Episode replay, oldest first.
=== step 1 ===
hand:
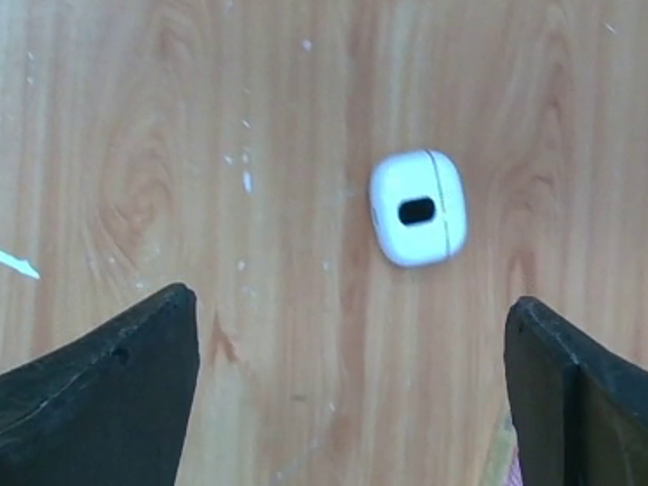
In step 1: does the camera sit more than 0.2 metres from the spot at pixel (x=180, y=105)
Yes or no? Yes
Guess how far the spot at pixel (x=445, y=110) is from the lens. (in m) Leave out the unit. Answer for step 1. 0.374
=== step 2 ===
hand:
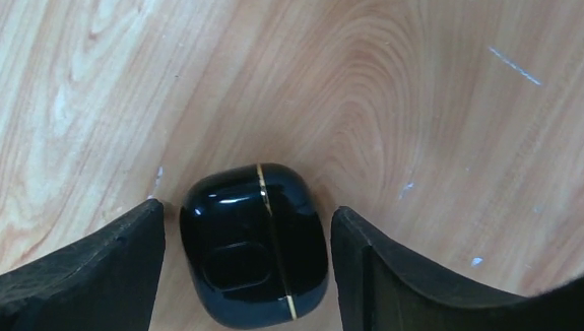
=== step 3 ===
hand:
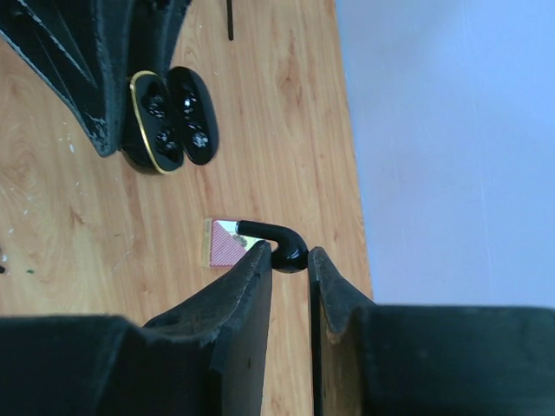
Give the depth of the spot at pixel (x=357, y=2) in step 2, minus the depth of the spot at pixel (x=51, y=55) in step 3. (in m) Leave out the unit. -0.046
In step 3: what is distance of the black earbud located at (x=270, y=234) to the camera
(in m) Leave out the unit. 0.149
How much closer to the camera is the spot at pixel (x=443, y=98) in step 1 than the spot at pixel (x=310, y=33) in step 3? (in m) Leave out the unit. 0.292
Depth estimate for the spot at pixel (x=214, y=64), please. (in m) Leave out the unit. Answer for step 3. 0.532
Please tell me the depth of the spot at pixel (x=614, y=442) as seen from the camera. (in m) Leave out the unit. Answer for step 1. 0.078
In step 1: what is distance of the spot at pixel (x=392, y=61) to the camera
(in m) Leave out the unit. 0.364
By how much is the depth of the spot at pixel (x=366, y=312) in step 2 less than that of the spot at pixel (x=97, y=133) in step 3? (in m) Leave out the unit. 0.102
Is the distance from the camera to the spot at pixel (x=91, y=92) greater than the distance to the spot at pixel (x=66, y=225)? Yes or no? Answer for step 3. No
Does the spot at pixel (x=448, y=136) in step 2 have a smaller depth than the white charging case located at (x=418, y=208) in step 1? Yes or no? Yes
